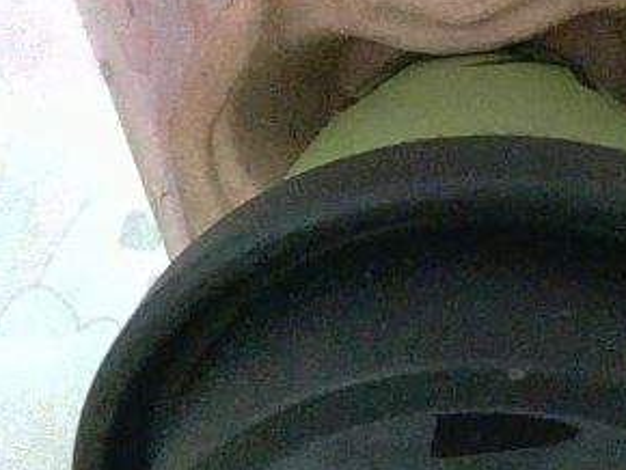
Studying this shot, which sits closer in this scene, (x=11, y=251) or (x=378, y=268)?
(x=378, y=268)

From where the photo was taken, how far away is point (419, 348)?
72 millimetres

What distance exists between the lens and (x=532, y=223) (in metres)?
0.082

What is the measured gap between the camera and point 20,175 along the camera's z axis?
0.711 ft

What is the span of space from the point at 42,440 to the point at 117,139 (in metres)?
0.102

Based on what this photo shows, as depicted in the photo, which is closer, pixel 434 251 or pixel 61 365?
pixel 434 251

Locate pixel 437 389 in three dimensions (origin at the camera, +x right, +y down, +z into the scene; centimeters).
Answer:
(1.0, 1.3, 7.0)

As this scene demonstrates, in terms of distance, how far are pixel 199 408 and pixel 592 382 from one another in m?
0.038

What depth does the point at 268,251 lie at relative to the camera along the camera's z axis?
86 millimetres

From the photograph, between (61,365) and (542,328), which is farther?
(61,365)

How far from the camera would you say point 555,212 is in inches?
3.16

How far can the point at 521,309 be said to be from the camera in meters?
0.074

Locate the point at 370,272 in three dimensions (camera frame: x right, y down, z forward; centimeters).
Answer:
(0.6, 0.4, 8.3)

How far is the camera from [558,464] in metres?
0.072

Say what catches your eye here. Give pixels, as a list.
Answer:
- green coffee cup (478, 108)

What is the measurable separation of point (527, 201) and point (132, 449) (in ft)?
0.177

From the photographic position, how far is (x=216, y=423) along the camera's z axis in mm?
80
